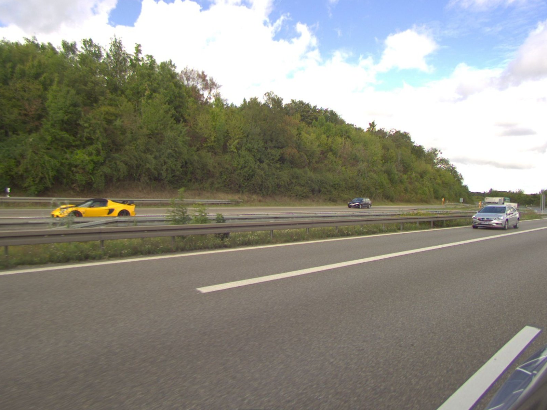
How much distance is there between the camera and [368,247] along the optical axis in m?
11.3

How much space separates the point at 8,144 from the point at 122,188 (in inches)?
365

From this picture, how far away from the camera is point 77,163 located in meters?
27.0

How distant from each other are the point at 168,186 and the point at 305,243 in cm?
2635

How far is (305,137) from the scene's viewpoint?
66.5 metres

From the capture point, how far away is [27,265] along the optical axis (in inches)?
282

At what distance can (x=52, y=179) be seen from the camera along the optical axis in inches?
1040

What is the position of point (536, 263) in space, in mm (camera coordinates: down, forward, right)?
(1404, 8806, 6500)

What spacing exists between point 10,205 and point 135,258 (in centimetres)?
2160

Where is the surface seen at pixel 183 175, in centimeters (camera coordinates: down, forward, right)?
(-309, 3652, -983)

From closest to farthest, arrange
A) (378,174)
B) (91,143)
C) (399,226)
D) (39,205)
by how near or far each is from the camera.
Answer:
(399,226) < (39,205) < (91,143) < (378,174)

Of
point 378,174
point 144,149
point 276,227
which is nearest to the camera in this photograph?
point 276,227

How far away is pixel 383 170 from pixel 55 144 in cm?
6734

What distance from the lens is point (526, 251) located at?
428 inches

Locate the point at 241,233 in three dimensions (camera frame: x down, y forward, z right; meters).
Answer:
(1.00, 12.24, -1.17)

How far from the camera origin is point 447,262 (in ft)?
28.3

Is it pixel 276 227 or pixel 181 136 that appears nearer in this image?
pixel 276 227

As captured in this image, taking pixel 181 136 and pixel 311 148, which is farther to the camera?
pixel 311 148

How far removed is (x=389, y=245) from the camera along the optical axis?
11926 millimetres

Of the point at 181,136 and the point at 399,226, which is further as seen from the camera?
the point at 181,136

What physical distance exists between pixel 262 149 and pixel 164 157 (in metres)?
15.5

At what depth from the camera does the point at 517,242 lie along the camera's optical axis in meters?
13.6

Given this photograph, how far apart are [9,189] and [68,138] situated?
7542 millimetres
